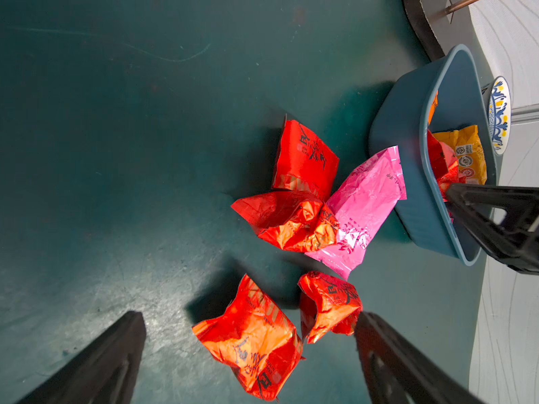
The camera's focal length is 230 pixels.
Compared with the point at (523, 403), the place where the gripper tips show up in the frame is higher.
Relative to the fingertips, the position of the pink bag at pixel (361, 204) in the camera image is higher.
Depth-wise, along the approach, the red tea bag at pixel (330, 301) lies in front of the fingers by 6.6 cm.
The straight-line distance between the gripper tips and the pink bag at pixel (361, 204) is 15.1 cm.
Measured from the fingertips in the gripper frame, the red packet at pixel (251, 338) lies 0.1 cm left, 7.0 cm down and 4.2 cm forward.
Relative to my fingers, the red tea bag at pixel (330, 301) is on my right.
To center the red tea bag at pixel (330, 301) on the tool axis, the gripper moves 6.3 cm right and 6.3 cm down.
